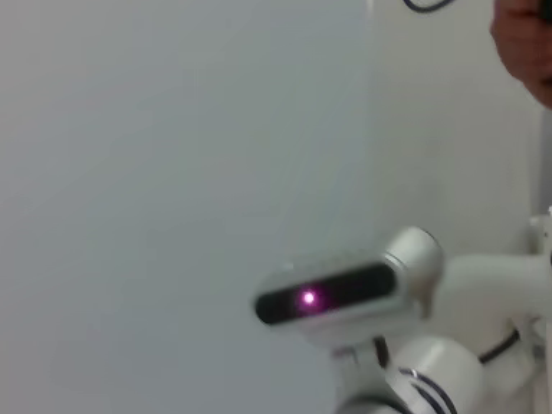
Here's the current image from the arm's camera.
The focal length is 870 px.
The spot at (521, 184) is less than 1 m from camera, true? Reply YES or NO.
NO.

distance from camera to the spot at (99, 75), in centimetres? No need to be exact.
About 78 cm.

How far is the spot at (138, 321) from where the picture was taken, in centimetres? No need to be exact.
About 76 cm.

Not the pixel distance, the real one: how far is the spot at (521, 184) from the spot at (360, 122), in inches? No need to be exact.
About 47 in.

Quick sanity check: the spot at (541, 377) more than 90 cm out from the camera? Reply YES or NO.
YES.

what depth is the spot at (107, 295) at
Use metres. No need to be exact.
About 0.77 m.

